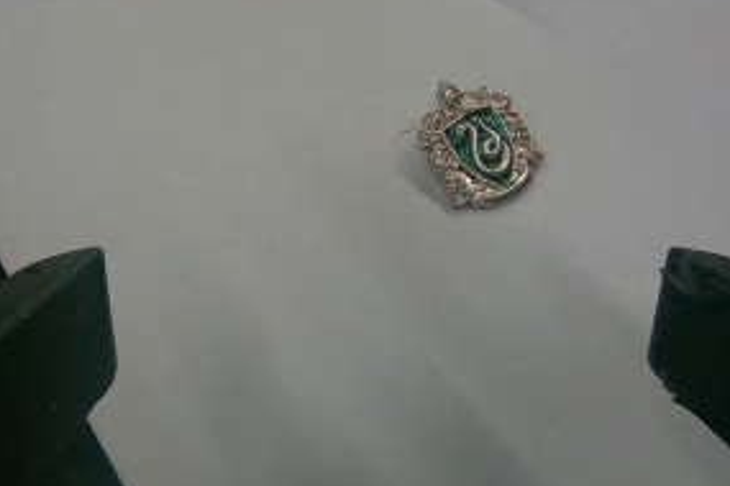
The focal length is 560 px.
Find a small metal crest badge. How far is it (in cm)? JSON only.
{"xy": [477, 144], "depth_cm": 16.2}
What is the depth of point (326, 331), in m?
0.15
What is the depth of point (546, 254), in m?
0.15
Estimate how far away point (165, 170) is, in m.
0.18
